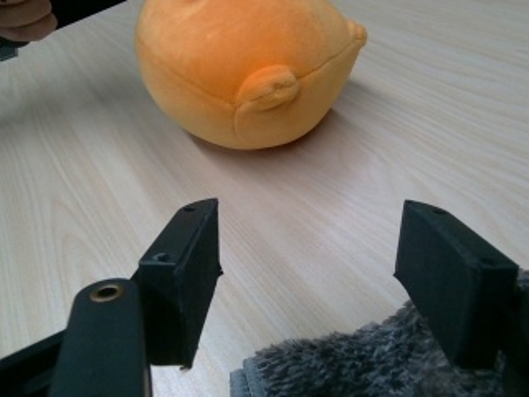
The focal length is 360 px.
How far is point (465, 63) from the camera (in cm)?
28.3
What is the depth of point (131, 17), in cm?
48.8
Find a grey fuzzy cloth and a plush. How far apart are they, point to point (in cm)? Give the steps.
Grey fuzzy cloth: pixel (384, 359), depth ≈ 12.1 cm
Plush: pixel (247, 62), depth ≈ 19.0 cm
Difference across the image ≈ 13.7 cm
Depth difference = 19.0 - 12.1 = 6.9 cm
Total distance = sqrt(difference across the image^2 + depth difference^2) = sqrt(13.7^2 + 6.9^2) = 15.3 cm
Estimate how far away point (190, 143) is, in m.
0.28
